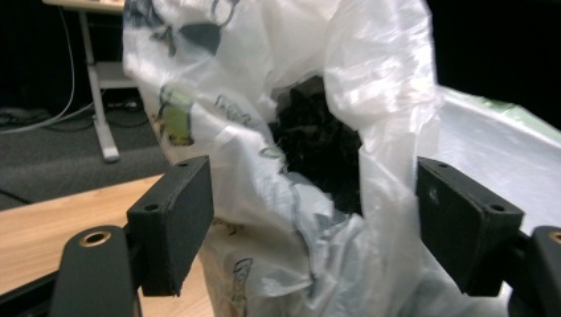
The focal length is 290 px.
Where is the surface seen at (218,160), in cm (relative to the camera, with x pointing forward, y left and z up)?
(9.8, 2.1, -0.1)

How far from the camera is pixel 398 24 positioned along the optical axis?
0.330 ft

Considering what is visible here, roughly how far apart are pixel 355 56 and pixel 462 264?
72mm

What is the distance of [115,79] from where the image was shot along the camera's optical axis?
1.582m

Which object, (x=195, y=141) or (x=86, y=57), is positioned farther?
(x=86, y=57)

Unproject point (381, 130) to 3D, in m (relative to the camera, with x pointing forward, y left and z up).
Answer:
(0.095, -0.034, 0.010)

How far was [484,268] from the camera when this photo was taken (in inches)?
2.54

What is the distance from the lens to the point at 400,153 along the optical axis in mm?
91

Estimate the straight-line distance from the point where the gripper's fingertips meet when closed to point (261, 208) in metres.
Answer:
0.028

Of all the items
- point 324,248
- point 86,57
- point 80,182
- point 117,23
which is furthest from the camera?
point 117,23

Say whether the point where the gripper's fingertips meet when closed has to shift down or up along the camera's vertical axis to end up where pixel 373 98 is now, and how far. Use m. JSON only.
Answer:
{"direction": "up", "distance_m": 0.027}

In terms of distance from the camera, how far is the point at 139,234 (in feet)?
0.213

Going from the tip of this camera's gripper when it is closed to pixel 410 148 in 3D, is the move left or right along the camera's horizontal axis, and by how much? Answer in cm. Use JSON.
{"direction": "right", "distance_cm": 3.1}

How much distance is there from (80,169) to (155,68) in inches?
60.91

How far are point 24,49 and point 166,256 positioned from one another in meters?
2.002

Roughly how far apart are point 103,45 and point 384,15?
1914 mm

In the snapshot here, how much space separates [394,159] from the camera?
0.299 feet

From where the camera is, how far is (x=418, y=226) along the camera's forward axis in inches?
3.45

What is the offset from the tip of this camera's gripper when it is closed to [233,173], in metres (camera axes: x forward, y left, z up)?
(-0.016, 0.026, 0.002)

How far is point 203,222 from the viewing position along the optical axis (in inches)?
3.43

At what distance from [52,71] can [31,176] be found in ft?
2.130

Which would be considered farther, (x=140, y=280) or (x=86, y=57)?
(x=86, y=57)

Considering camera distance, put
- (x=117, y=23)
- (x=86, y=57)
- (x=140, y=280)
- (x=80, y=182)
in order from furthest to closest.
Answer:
(x=117, y=23) > (x=86, y=57) > (x=80, y=182) > (x=140, y=280)

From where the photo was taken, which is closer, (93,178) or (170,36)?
(170,36)

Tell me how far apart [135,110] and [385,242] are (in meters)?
2.087

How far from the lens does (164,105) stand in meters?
0.095

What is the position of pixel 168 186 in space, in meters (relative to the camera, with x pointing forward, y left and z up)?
(0.074, 0.029, -0.007)
